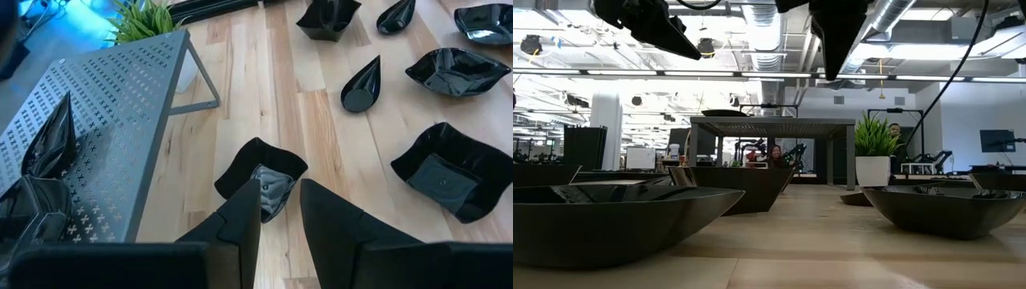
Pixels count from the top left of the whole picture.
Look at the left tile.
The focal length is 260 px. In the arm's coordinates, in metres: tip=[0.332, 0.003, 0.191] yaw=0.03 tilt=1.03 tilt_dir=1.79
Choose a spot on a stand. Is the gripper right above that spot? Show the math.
Stand: pixel (96, 137)
Spot straight below the gripper: (327, 278)
Offset right in the picture: about -0.195 m
Offset up in the picture: about 0.113 m
Picture right, in the arm's axes = (cos(yaw), sin(yaw)) = (cos(0.03), sin(0.03)) = (1.000, 0.030)
Picture up, in the arm's axes = (-sin(yaw), cos(yaw)) = (-0.030, 1.000)
Move = offset right * picture right + offset up * picture up = -0.195 * (1.000, 0.030) + 0.113 * (-0.030, 1.000) = (-0.198, 0.107) m
Goal = tip + move = (0.332, 0.003) + (-0.198, 0.107) = (0.134, 0.110) m
Distance to move = sqrt((-0.198)^2 + 0.107^2) = 0.225 m
Lined up (within 0.02 m)? 0.225 >= 0.02, so no
